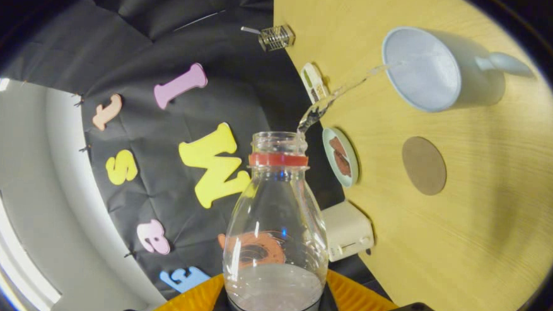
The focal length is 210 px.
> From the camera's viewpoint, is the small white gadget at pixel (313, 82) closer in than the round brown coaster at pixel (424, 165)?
No
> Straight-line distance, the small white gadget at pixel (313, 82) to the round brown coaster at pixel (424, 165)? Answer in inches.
16.8
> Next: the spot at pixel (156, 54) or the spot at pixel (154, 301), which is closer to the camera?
spot at pixel (156, 54)
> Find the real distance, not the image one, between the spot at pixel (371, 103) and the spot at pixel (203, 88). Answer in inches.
30.0
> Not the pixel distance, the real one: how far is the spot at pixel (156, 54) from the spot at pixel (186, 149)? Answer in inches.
27.2
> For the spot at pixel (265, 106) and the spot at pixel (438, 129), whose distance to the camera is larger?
spot at pixel (265, 106)
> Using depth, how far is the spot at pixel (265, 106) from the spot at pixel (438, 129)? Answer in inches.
28.1
